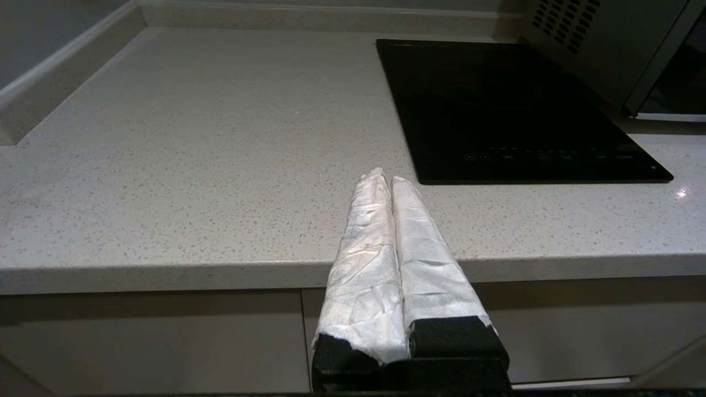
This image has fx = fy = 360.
farther object (point x=202, y=81 | point x=545, y=266): point x=202, y=81
point x=180, y=364 camera depth: 45 cm
range point x=329, y=38 to point x=168, y=56: 30 cm
estimated depth of point x=192, y=62: 61 cm
point x=670, y=358 camera range: 55 cm
